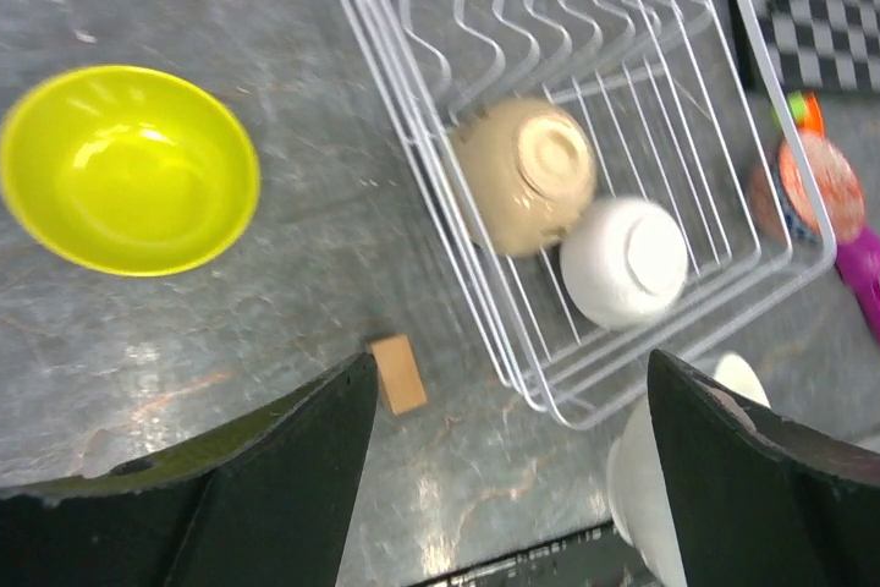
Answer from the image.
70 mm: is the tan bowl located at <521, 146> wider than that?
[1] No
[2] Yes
[2] Yes
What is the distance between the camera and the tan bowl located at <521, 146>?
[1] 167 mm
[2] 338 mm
[2] 338 mm
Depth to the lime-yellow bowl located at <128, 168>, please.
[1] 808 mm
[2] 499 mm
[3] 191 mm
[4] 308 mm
[4] 308 mm
